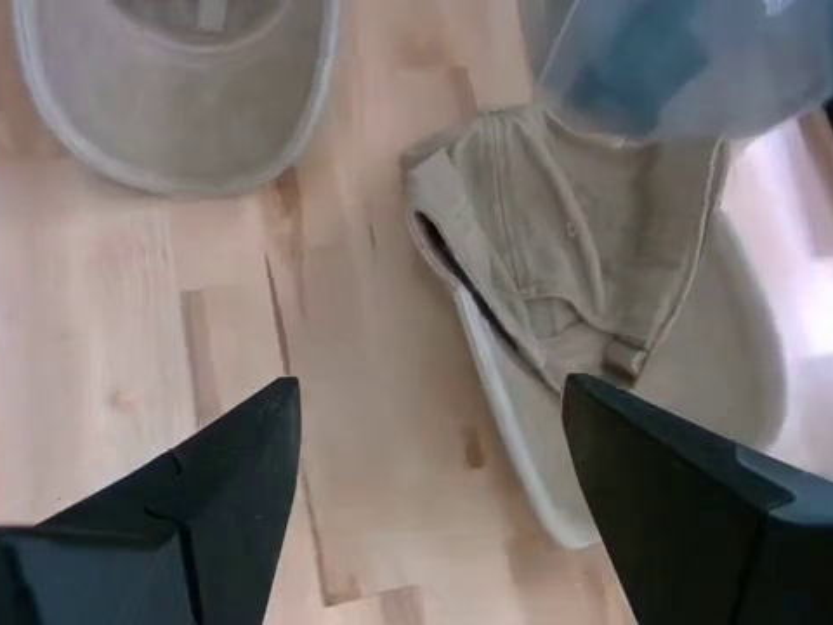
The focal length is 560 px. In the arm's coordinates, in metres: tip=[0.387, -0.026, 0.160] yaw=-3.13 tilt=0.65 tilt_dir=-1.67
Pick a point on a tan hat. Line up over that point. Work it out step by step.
Tan hat: at (179, 84)
Spot straight below the gripper: (384, 452)
Gap right in the picture: about -0.111 m
Gap up in the picture: about 0.188 m
Picture right, in the arm's axes = (cos(yaw), sin(yaw)) = (cos(-3.13), sin(-3.13)) = (-1.000, -0.012)
Picture up, in the arm's axes = (-sin(yaw), cos(yaw)) = (0.012, -1.000)
Move = gap right * picture right + gap up * picture up = -0.111 * (-1.000, -0.012) + 0.188 * (0.012, -1.000) = (0.113, -0.187) m
Target = tip + move = (0.387, -0.026) + (0.113, -0.187) = (0.500, -0.213) m
Distance to move = sqrt(0.113^2 + (-0.187)^2) = 0.218 m
Lined up already (within 0.02 m)? 0.218 >= 0.02, so no
